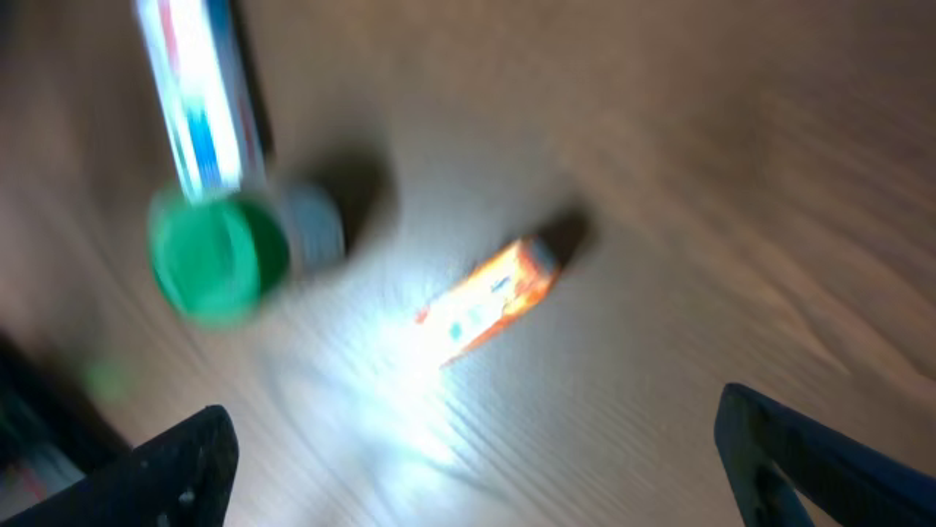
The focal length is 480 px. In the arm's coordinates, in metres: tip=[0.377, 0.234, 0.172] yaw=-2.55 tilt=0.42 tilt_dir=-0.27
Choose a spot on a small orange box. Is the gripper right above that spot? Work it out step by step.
Small orange box: at (505, 287)
Where the gripper would land: (553, 288)
Error right in the image ≈ -0.017 m
Error up in the image ≈ 0.008 m
Image right, in the arm's axes = (cos(yaw), sin(yaw)) = (cos(-2.55), sin(-2.55)) = (-0.830, -0.558)
Image up, in the arm's axes = (-sin(yaw), cos(yaw)) = (0.558, -0.830)
Move = error right × image right + error up × image up = -0.017 × (-0.830, -0.558) + 0.008 × (0.558, -0.830) = (0.019, 0.003) m
Target = tip + move = (0.377, 0.234) + (0.019, 0.003) = (0.396, 0.237) m
Distance to move = √(0.019² + 0.003²) = 0.019 m
Lined up (within 0.02 m)? 0.019 < 0.02, so yes
